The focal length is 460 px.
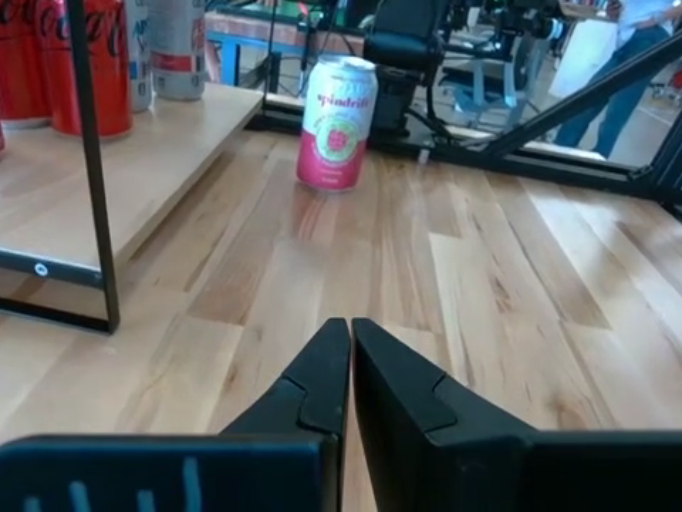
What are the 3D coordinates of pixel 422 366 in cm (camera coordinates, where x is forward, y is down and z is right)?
(7.9, 1.9, 1.4)

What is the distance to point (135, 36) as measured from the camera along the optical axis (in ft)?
1.312

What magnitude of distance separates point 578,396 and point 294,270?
203 mm

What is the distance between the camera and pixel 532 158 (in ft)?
2.060

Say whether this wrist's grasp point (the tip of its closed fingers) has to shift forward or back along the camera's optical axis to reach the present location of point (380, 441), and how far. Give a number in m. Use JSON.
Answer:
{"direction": "back", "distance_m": 0.030}

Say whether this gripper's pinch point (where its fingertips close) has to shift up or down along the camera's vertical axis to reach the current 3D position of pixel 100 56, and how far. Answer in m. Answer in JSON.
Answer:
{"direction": "up", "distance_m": 0.172}

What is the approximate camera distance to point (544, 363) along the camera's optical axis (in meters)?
0.310

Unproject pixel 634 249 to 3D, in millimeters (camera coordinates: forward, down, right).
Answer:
(489, -6, 300)

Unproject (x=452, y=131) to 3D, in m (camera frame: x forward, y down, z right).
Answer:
(0.646, -0.171, 0.152)

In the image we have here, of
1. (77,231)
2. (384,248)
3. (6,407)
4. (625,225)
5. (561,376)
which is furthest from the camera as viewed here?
(625,225)

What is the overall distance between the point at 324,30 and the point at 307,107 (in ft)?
4.221

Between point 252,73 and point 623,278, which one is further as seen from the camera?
point 252,73

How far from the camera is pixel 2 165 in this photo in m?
0.309

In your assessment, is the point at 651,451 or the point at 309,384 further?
the point at 309,384

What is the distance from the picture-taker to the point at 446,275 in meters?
0.381

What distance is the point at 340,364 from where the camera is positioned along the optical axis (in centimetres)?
7.9

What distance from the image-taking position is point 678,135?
58.4 centimetres

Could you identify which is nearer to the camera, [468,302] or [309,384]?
[309,384]

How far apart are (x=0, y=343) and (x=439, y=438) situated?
266mm

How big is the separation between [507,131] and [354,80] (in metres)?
0.273

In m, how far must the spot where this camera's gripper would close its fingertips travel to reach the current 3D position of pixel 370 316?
0.209

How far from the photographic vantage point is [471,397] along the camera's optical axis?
69mm

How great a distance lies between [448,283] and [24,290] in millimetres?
298

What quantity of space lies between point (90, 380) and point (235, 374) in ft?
0.244

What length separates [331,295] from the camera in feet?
1.080

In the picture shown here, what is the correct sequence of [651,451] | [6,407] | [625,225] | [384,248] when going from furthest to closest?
1. [625,225]
2. [384,248]
3. [6,407]
4. [651,451]

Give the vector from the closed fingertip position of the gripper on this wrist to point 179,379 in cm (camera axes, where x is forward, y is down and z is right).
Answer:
(13.0, 4.6, -8.9)
